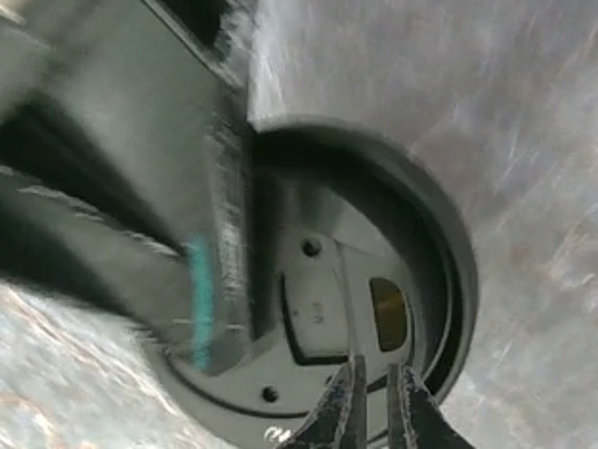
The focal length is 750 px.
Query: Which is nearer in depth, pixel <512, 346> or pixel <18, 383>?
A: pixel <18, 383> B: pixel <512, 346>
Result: B: pixel <512, 346>
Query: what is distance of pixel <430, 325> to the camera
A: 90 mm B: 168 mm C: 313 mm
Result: B: 168 mm
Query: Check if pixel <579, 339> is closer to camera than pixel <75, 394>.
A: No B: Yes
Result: B: Yes
